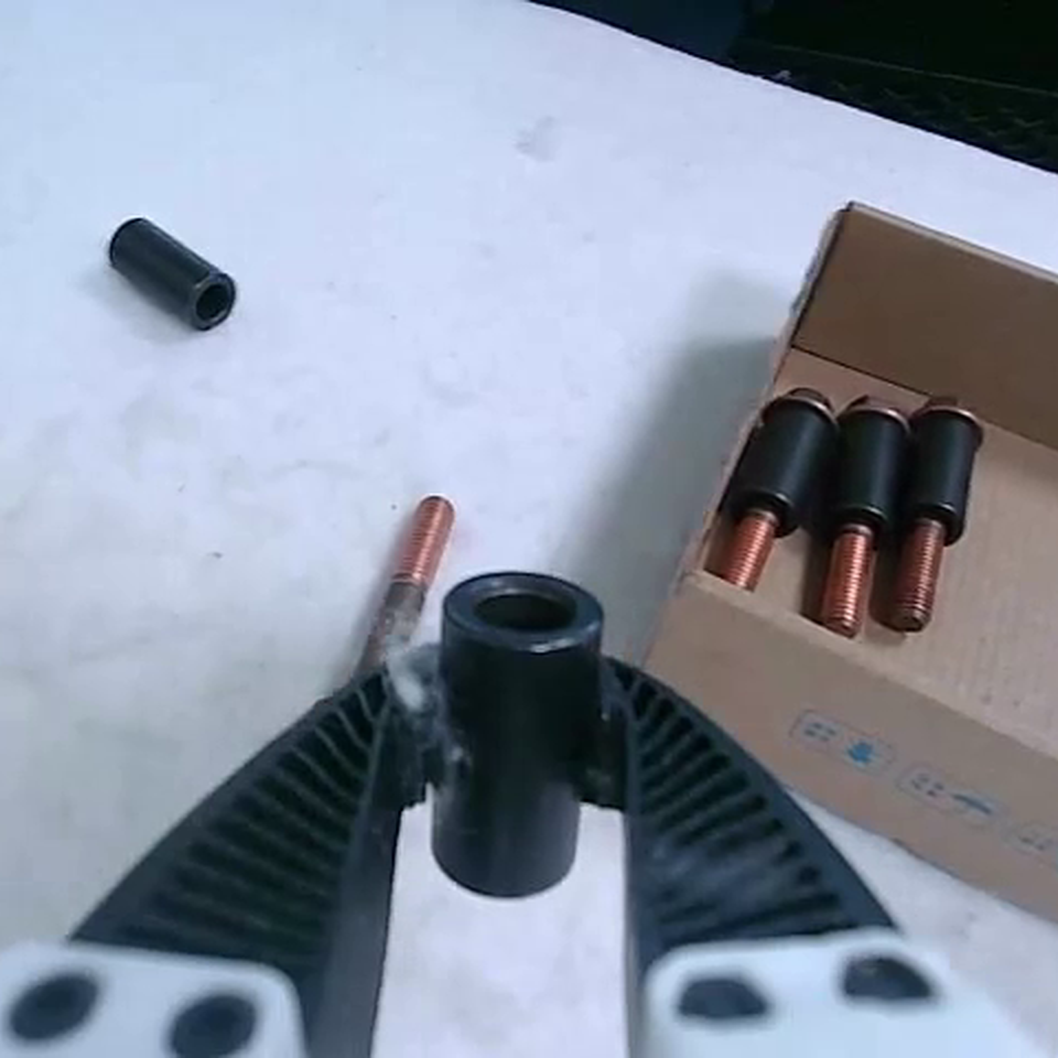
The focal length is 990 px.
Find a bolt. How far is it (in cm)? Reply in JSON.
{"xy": [946, 430], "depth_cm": 24.9}
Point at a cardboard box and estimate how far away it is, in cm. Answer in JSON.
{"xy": [1039, 743], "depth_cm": 16.8}
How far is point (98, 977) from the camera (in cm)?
7.6
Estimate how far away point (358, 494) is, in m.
0.242
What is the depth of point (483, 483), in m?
0.248
